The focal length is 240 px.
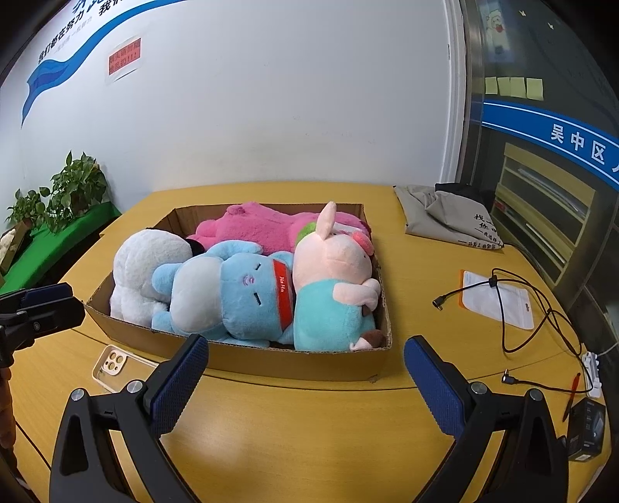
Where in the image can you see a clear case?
(112,366)

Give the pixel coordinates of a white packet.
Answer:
[515,309]

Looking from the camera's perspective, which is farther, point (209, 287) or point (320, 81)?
point (320, 81)

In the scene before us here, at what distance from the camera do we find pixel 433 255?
1.610 ft

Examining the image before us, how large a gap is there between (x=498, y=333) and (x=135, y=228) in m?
1.021

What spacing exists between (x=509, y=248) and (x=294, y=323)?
2.249ft

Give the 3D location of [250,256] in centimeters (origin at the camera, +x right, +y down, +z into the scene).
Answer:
(-7.2, -1.3, 30.3)

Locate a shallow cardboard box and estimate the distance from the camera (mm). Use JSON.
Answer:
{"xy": [310, 360], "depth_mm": 236}

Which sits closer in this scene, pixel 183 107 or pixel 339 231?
pixel 339 231

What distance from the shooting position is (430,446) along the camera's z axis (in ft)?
0.614

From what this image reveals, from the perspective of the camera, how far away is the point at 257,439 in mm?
213

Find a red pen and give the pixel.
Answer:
(571, 396)

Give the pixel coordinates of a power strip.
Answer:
(592, 373)

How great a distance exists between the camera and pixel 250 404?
9.80 inches

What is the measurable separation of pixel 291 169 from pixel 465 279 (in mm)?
736

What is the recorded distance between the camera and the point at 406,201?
665mm

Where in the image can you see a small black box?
[586, 430]

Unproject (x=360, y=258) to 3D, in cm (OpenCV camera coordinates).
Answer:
(6.2, -1.0, 26.6)

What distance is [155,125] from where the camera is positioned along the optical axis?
0.744 meters

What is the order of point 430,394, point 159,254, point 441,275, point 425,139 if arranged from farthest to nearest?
point 425,139 > point 441,275 > point 159,254 > point 430,394

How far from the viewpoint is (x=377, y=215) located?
656mm

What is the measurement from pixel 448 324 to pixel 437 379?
32.1cm

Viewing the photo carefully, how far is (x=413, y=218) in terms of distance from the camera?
1.900 feet
